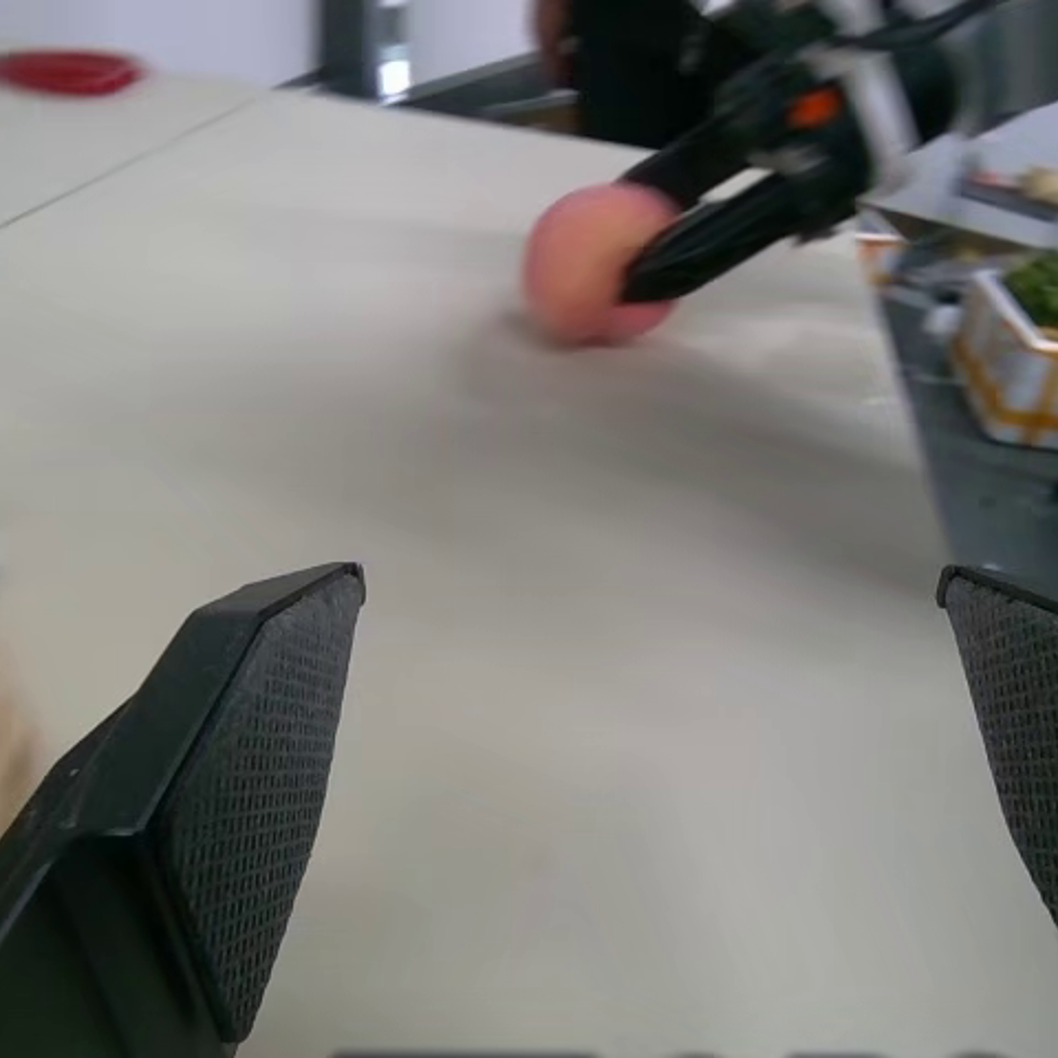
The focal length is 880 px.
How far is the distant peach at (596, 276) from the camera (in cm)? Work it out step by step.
True span ≈ 5.9 cm
Opposite edges: (593, 343), (601, 183)
Span in the image = sqrt((601 - 593)^2 + (343 - 183)^2) = 160 px
Distance = focal length * true span / span in the image = 880 * 5.9 / 160 = 32.5 cm
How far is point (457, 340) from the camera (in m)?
0.331
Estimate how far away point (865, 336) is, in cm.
39.1
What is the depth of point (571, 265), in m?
0.321
